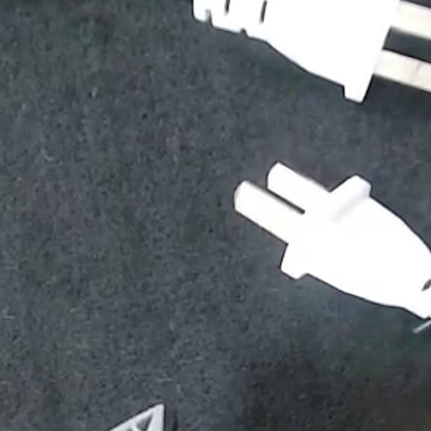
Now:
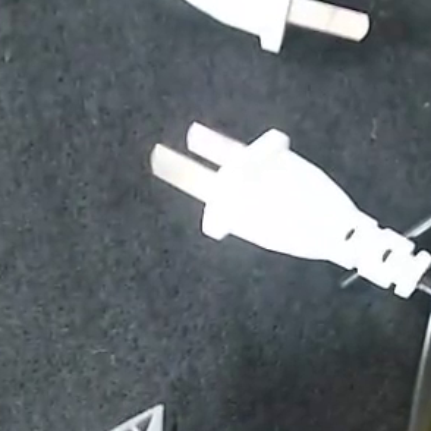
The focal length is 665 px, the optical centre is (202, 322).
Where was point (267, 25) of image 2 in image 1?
[352, 76]
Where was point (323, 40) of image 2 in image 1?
[406, 92]
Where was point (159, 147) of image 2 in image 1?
[244, 187]
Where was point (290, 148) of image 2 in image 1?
[371, 196]
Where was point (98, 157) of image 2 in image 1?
[177, 193]
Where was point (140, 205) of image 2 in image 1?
[214, 241]
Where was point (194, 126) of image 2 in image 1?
[276, 169]
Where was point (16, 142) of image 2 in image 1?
[98, 174]
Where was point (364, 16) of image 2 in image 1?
out of view
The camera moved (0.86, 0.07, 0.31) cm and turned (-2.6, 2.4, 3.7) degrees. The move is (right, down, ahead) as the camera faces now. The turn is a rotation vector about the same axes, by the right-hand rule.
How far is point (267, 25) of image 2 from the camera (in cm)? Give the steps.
Same point in image 1: (352, 76)
Lens distortion: small
With the camera's turn undone = (352, 76) rotated by (2.6, -2.4, -3.7) degrees = (308, 35)
Shift in x = 308 − 267 = 41 px
Pixels from centre = 308 − 202 = 106 px
Depth = (focal length × move right − pixels from centre × move ahead) ÷ shift = (665 × 0.86 − 106 × 0.31) ÷ 41 = (571.9 − 32.86) ÷ 41 = 539.04 ÷ 41 = 13.1 cm
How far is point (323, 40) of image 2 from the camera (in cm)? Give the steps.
Same point in image 1: (406, 92)
Lens distortion: small
With the camera's turn undone = (406, 92) rotated by (2.6, -2.4, -3.7) degrees = (363, 49)
Shift in x = 363 − 323 = 40 px
Pixels from centre = 363 − 202 = 161 px
Depth = (focal length × move right − pixels from centre × move ahead) ÷ shift = (665 × 0.86 − 161 × 0.31) ÷ 40 = (571.9 − 49.91) ÷ 40 = 521.99 ÷ 40 = 13.0 cm
